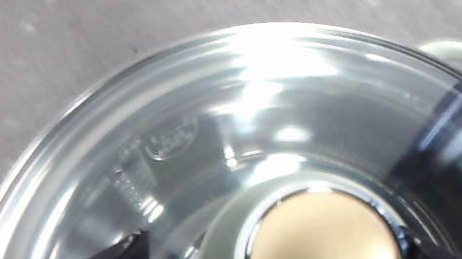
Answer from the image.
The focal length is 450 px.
| EE vertical move in image to aim at the lid seen at <243, 100> | Up |
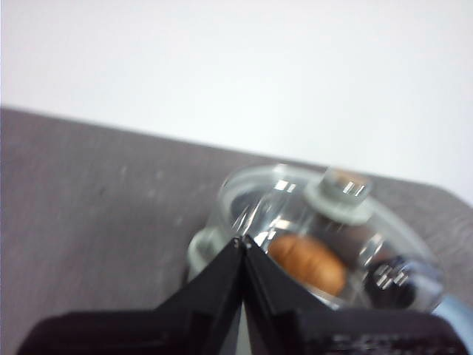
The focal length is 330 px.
| EE vertical move in image to aim at the potato | Down |
